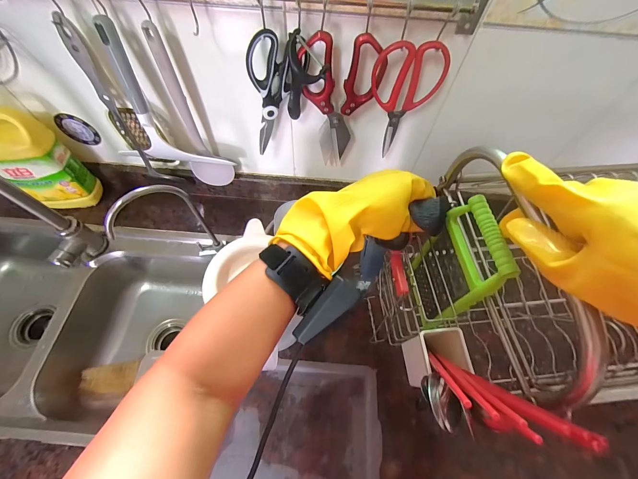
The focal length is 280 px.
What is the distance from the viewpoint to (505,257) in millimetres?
247

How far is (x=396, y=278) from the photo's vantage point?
13.38 inches

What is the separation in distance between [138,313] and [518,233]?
0.809 metres

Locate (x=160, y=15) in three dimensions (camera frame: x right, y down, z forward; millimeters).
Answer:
(-210, -299, 374)

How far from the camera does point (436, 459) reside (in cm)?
45.2

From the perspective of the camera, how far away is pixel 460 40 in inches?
14.89

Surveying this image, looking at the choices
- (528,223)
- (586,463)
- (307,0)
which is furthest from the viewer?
(586,463)

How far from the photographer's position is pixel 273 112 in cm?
45.0

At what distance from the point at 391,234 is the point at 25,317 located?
0.955m

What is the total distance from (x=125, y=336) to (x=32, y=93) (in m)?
0.530

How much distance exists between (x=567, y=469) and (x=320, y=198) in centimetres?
60.4

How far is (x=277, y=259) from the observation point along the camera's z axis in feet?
0.828

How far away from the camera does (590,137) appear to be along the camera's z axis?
1.671ft

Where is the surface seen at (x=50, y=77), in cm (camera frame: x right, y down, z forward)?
(-44.1, -26.5, 46.1)

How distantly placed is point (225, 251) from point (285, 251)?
0.490 ft

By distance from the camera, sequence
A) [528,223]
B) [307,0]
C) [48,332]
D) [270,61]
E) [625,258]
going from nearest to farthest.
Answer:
[625,258] → [528,223] → [307,0] → [270,61] → [48,332]

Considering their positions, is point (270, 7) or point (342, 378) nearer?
point (270, 7)

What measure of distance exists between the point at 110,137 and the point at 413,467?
0.817 metres

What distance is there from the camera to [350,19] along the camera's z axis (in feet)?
1.205

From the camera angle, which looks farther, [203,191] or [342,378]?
[203,191]

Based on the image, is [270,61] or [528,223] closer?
[528,223]

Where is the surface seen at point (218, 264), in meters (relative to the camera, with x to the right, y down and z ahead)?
(-0.130, 0.032, 0.362)

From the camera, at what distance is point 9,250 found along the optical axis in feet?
2.399
